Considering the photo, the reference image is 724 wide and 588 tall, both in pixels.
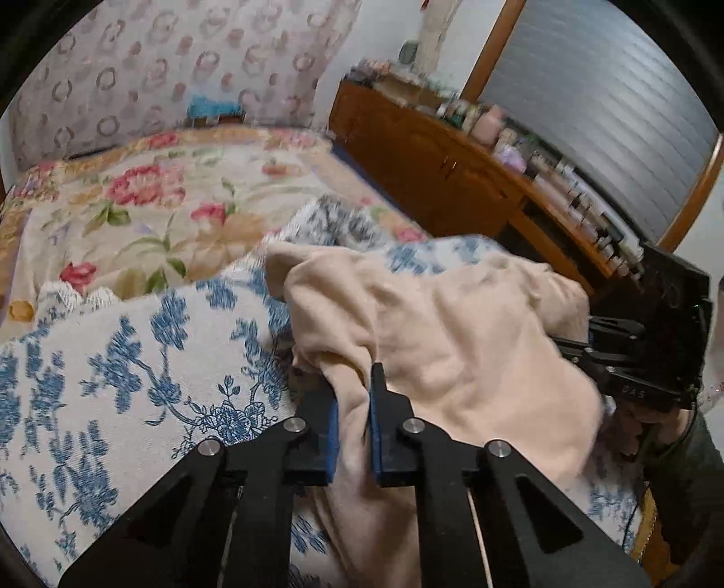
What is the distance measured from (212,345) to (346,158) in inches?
43.91

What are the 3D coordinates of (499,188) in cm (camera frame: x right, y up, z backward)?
(61.1, 50.0, -101.2)

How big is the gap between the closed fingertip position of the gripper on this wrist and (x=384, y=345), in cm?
2.1

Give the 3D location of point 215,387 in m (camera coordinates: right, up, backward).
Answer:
(-0.069, -0.040, -0.121)

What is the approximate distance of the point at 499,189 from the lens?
1.013 meters

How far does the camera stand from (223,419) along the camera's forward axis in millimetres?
113

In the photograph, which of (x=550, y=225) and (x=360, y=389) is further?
(x=550, y=225)

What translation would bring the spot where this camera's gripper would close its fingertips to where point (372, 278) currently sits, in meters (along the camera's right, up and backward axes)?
(0.008, 0.048, -0.008)

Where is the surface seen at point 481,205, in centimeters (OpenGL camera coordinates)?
(55.6, 44.7, -110.9)

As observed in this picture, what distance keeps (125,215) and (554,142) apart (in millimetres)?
1833

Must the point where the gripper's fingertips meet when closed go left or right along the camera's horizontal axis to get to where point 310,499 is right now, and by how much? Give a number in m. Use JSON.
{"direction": "left", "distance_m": 0.020}

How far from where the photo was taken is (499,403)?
0.136m

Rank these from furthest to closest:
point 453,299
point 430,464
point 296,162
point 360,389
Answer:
point 296,162
point 453,299
point 360,389
point 430,464

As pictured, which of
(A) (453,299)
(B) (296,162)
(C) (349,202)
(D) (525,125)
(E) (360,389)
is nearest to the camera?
(E) (360,389)

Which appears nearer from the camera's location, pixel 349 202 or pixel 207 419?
pixel 207 419

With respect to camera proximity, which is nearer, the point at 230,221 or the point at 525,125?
the point at 230,221

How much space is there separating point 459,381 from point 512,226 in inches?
45.37

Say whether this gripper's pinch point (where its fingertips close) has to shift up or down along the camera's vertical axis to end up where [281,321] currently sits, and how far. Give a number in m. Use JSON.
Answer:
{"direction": "up", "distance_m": 0.025}

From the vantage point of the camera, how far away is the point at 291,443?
72 millimetres

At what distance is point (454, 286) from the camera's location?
0.174 m

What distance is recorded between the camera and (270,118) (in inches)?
56.50

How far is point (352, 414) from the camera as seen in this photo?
0.095 meters

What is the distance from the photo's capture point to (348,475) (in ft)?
0.290

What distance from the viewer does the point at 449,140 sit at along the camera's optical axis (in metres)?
1.113

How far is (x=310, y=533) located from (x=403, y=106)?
1.652 m

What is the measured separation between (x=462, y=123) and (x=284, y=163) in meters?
1.090

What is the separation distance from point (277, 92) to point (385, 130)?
0.735 metres
